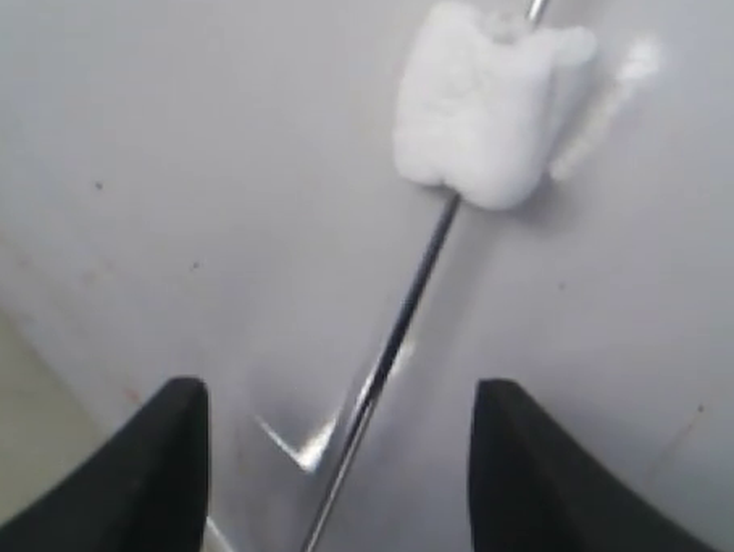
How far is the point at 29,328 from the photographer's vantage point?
13.8 cm

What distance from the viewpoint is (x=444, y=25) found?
0.106 meters

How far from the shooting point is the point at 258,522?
15.0 cm

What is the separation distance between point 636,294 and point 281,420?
0.064 metres

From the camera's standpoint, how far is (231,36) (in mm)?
120

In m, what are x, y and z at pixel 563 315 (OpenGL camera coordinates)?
(0.033, -0.006, -0.134)

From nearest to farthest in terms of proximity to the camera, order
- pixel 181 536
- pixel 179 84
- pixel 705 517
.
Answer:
pixel 181 536
pixel 179 84
pixel 705 517

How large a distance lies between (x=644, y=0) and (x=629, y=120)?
0.018m

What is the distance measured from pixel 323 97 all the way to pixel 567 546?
7.4 centimetres

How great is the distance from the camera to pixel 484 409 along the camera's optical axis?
11.0 centimetres

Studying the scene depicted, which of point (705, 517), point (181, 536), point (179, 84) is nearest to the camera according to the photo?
point (181, 536)

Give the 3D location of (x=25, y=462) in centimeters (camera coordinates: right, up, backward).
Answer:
(-6.3, -3.4, -14.8)

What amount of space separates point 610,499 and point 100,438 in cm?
9.6

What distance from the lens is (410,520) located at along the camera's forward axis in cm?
14.9

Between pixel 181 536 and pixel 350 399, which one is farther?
pixel 350 399

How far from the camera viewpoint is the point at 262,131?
125mm

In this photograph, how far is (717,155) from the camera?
0.407 ft

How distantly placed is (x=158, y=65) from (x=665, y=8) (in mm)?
77

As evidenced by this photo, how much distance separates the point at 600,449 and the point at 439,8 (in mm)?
81

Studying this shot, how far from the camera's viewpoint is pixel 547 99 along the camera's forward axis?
0.107 m

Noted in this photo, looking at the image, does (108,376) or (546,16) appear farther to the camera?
(108,376)

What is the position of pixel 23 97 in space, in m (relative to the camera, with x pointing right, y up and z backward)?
(-0.055, 0.029, -0.125)

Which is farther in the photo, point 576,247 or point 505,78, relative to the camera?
point 576,247
